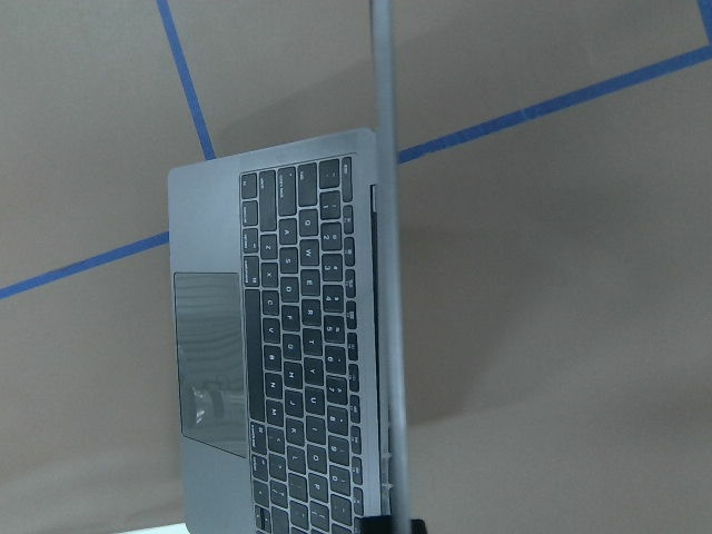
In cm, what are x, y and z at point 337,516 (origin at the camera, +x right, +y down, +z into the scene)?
(-1.0, 13.0, 27.1)

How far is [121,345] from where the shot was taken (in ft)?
1.620

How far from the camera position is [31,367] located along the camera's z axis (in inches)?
20.49

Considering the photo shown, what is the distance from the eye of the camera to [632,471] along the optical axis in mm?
401

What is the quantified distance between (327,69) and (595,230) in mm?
250

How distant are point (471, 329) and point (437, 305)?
0.033 metres

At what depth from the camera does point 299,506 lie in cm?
29.3

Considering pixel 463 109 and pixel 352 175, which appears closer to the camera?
pixel 352 175

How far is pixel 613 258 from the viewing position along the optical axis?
39.0 centimetres

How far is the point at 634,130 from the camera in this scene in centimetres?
37.8

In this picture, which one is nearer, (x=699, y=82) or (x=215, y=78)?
(x=699, y=82)

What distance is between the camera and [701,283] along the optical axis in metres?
0.377

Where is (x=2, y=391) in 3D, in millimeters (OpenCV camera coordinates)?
(-366, 126, 532)

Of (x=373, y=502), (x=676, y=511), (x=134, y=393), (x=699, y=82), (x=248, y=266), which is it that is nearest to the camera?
(x=373, y=502)

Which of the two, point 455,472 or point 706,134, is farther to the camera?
point 455,472

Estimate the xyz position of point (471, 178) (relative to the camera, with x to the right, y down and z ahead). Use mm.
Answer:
(91, -72, 409)

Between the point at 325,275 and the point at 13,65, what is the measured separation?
42.8cm

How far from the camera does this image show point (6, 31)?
19.25 inches

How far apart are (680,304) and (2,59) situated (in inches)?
24.94

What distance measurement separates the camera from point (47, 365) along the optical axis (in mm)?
515

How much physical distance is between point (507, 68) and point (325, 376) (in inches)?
10.87

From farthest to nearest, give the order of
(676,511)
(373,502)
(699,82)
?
(676,511) → (699,82) → (373,502)

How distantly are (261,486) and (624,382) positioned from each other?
0.279 metres
